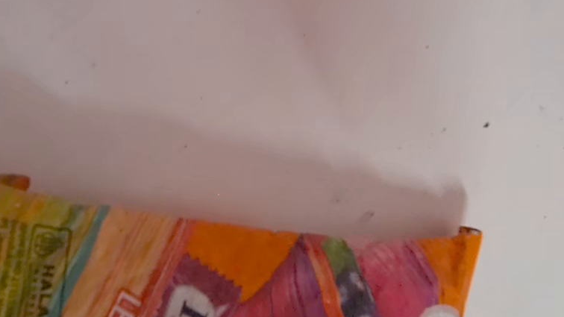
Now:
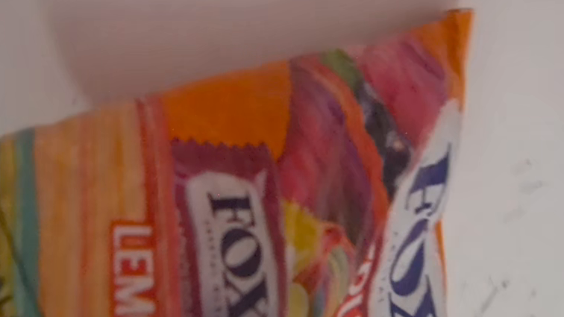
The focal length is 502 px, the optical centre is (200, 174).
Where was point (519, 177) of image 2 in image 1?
out of view
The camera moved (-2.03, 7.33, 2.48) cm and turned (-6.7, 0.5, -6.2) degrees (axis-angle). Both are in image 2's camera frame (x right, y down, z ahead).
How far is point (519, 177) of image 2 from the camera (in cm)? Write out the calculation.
Match in image 1: out of view, so can't triangulate
Depth ≈ 17.9 cm
